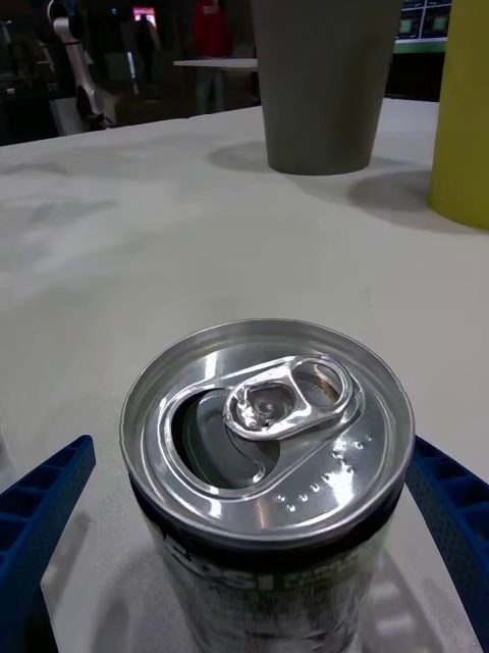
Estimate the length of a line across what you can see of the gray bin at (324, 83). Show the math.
Real span ≈ 16.6 cm
Opposite edges: (260, 87), (385, 87)
Span in pixels = 385 − 260 = 125 px
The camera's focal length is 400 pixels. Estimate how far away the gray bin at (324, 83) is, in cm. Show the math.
Depth = focal length × real span ÷ span in pixels = 400 × 16.6 ÷ 125 = 53.1 cm
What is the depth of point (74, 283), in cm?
33.2
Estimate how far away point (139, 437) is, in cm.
6.8
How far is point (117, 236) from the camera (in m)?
0.416
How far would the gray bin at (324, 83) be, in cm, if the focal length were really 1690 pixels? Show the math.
Depth = focal length × real span ÷ span in pixels = 1690 × 16.6 ÷ 125 = 224.4 cm
